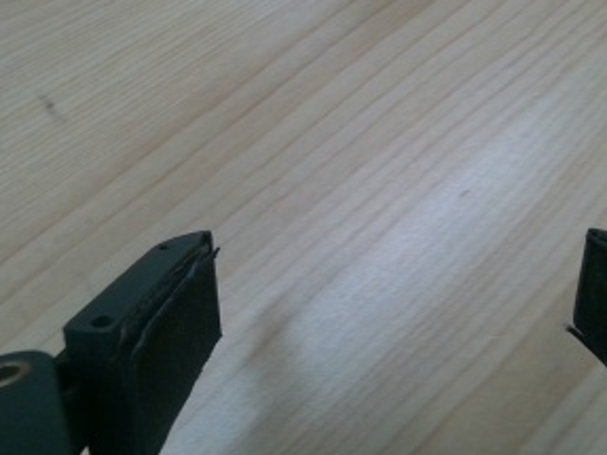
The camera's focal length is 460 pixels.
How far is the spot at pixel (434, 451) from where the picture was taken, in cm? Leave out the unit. 11.4
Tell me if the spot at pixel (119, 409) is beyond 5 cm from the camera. Yes
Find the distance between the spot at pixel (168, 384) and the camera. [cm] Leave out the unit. 7.7
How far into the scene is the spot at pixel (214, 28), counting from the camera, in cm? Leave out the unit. 17.4
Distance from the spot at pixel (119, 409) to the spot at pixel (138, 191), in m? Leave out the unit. 0.097
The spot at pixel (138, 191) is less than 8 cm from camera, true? No
